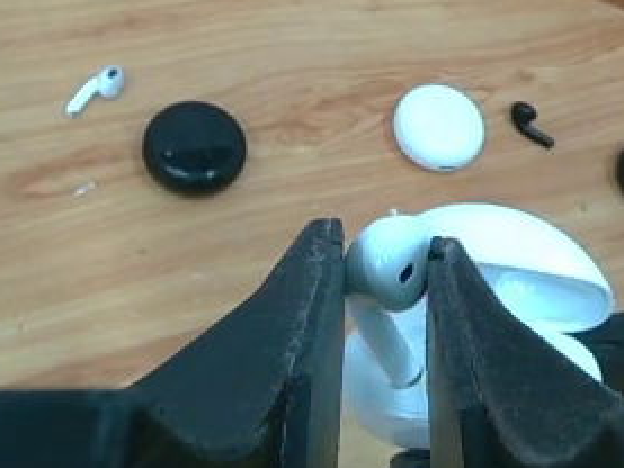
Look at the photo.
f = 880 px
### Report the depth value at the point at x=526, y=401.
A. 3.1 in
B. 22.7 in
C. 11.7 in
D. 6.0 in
A. 3.1 in

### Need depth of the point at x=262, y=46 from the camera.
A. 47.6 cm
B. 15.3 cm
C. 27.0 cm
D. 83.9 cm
A. 47.6 cm

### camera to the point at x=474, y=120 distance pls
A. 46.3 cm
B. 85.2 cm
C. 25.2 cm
A. 46.3 cm

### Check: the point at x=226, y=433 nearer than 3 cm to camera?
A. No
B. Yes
A. No

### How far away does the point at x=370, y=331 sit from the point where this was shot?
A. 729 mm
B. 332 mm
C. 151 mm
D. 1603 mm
C. 151 mm

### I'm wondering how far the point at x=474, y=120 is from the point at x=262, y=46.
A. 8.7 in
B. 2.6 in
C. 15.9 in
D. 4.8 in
D. 4.8 in

